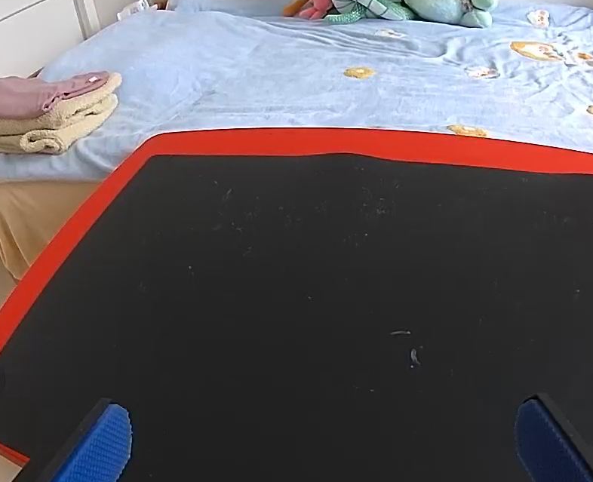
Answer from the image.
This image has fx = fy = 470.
Give an estimate of the distance between point [152, 373] and point [203, 92].
A. 17.2 cm
B. 169.4 cm
C. 79.0 cm
D. 36.8 cm
C
From this vantage point, how far off is point [193, 242]?
A. 11.9 cm
B. 23.9 cm
C. 48.0 cm
D. 96.1 cm
C
How far apart are point [562, 164] and point [428, 332] in real space, point to point?
A. 71.9 cm
B. 106.2 cm
C. 48.7 cm
D. 33.0 cm
D
Could you estimate how far point [562, 164] is from the camera?
A. 51.5 cm
B. 14.4 cm
C. 33.7 cm
D. 22.0 cm
A
Depth of point [203, 92] from the viewer?
A. 100.3 cm
B. 166.2 cm
A
Tell me the distance from the viewpoint to point [152, 373].
A. 155.9 cm
B. 74.5 cm
C. 35.6 cm
D. 326.2 cm
C
